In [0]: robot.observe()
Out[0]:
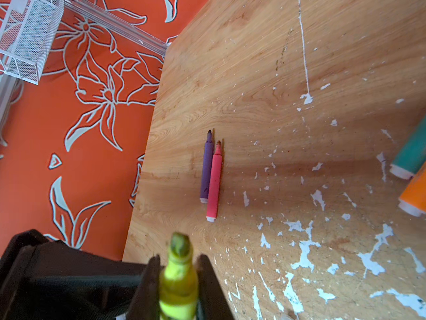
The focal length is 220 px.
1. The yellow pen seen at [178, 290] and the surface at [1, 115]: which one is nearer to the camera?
The yellow pen seen at [178, 290]
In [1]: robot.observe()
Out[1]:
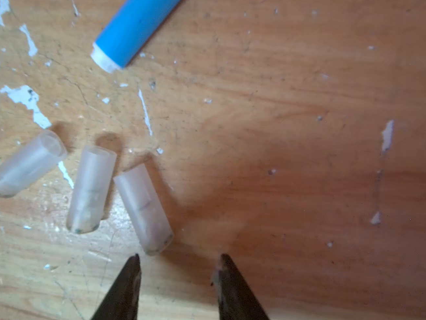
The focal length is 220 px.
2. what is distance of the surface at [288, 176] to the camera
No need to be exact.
11 centimeters
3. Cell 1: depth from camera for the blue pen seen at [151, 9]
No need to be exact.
8 centimeters
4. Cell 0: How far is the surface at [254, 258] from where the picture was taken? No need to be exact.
28 centimeters
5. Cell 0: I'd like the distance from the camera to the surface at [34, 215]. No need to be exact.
56 centimeters
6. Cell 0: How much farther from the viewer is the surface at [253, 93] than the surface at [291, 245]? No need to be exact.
10 centimeters
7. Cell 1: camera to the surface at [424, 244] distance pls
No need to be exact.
11 centimeters
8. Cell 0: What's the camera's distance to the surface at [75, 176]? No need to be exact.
62 centimeters
